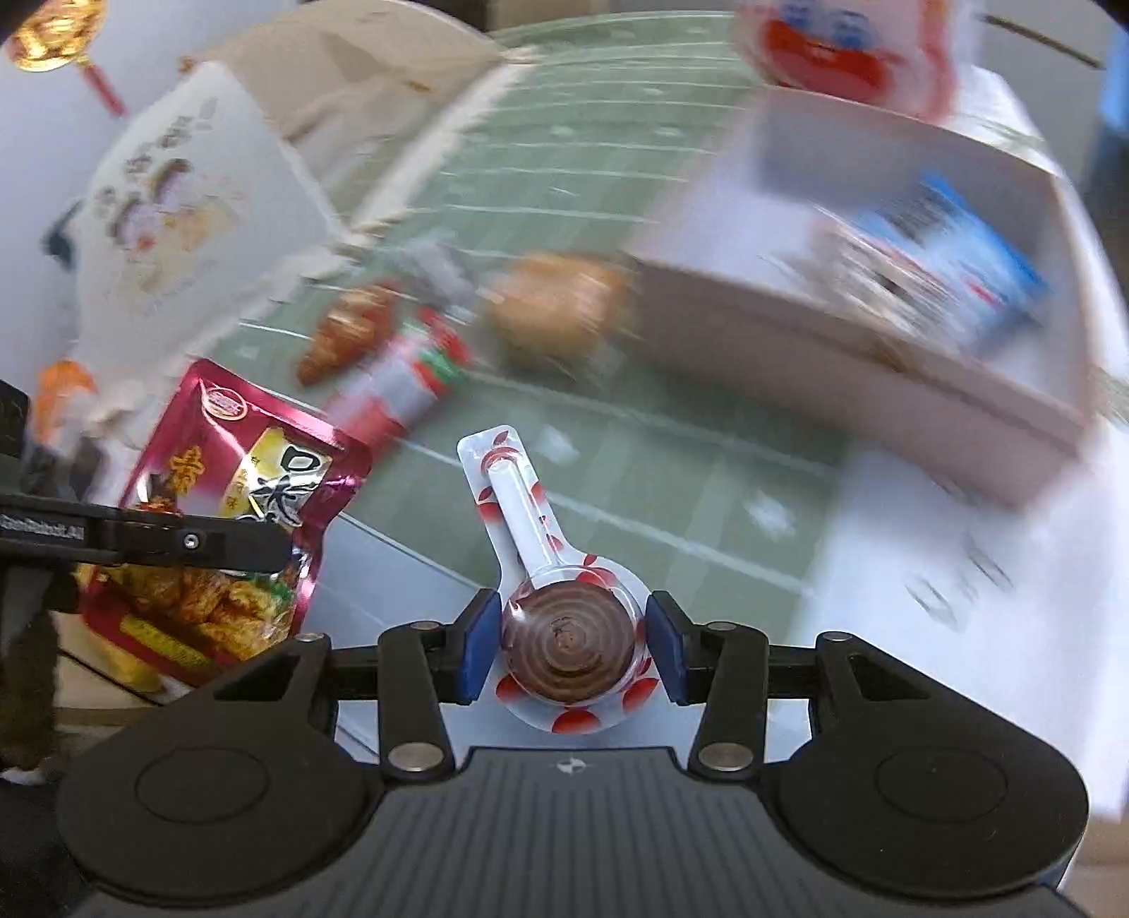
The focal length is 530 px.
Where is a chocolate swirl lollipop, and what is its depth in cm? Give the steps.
Position in the image: (570, 633)
Edges: (509, 641), (635, 643)
Size in pixels = sqrt((635 - 509)^2 + (643 - 641)^2) = 126 px
Real size ≈ 3.2 cm
Distance = focal length * real size / size in pixels = 530 * 3.2 / 126 = 13.5 cm
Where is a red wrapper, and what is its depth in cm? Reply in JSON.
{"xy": [229, 450], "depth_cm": 16.5}
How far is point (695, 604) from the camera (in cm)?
19.4
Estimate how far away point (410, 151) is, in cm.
43.8
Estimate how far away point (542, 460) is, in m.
0.241
